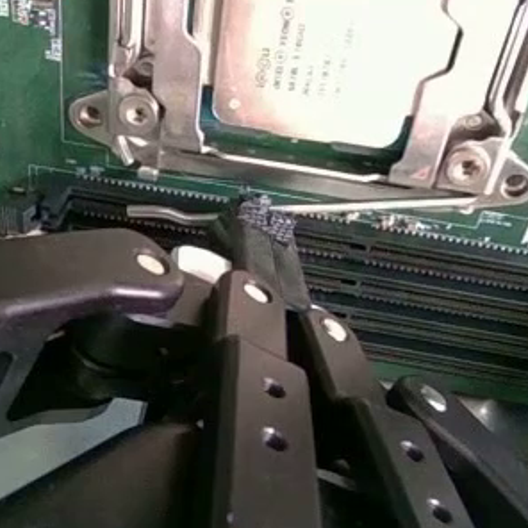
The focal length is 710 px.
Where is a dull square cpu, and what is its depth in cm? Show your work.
Location: (341, 25)
Edge pixels: (222, 8), (454, 39)
Size in the image = √((454 - 222)² + (39 - 8)²) = 234 px
Real size ≈ 4.3 cm
Depth = focal length · real size / size in the image = 710 · 4.3 / 234 = 13.0 cm
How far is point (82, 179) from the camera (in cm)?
16.8
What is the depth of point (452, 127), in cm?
14.1
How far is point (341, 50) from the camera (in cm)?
13.3
